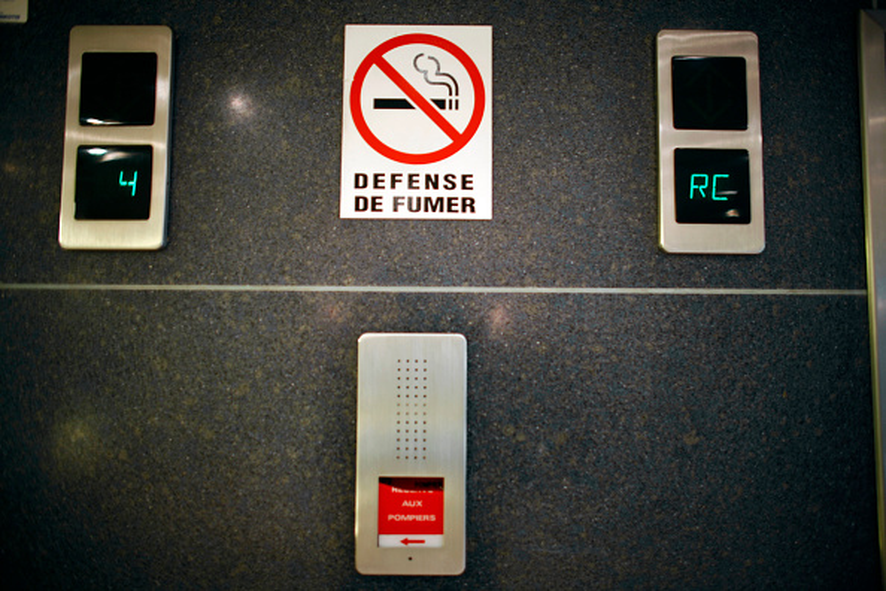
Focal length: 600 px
I'm curious how wide the metal call box at (412, 454) is. (Unit: m) Number only.
0.093
How far off is the metal call box at (412, 454) from whoever took this picture in m? Number only.
0.535
Edge to edge, how wide is the metal bezel at (709, 141) in m? Number only.
0.094
Find the true width of the no smoking sign at (416, 123). (Unit: m) Number only.
0.139
How long is the metal call box at (412, 454), measured along its longest visible side in m? Number only.
0.212
